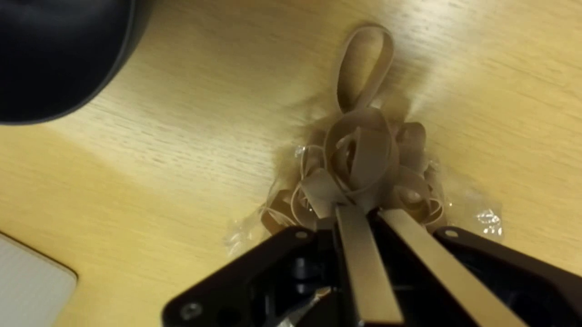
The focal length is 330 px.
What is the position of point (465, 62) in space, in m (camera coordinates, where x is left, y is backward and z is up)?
(-0.096, -0.184, 0.057)

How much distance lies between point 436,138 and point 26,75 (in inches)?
9.50

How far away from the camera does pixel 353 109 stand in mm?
202

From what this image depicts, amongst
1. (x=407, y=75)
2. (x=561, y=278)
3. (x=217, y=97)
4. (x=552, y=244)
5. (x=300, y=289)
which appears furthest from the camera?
(x=552, y=244)

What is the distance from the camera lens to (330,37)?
0.185 meters

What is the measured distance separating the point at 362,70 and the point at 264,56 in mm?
57

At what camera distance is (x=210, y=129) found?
8.87 inches

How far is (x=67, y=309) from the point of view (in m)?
0.365

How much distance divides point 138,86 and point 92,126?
0.171 ft

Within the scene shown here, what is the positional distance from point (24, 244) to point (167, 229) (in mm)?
149

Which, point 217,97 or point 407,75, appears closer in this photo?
point 407,75

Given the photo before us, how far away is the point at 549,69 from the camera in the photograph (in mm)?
181

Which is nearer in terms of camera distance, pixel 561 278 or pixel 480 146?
pixel 561 278

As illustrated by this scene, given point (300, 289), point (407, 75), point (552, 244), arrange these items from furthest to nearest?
point (552, 244) → point (407, 75) → point (300, 289)

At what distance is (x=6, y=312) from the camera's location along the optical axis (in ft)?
0.886

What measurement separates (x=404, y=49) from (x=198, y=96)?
12.7cm

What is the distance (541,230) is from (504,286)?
17.4cm

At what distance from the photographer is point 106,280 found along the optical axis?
1.081 feet

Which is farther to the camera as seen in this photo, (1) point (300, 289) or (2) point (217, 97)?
(2) point (217, 97)

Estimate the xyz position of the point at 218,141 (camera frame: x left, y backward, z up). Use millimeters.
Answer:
(51, -230, 16)

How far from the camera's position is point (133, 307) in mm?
349

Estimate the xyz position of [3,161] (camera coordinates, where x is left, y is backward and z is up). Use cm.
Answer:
(22.6, -26.1, 0.3)

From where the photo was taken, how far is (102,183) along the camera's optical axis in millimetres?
261
